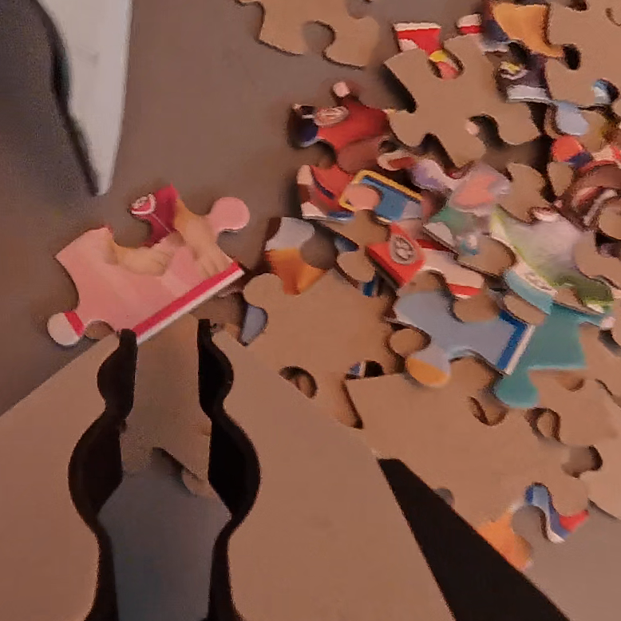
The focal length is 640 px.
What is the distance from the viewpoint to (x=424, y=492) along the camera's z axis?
9.2cm

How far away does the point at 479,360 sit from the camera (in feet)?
0.595

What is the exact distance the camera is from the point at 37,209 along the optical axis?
0.552 ft

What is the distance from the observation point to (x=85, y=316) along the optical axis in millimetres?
160
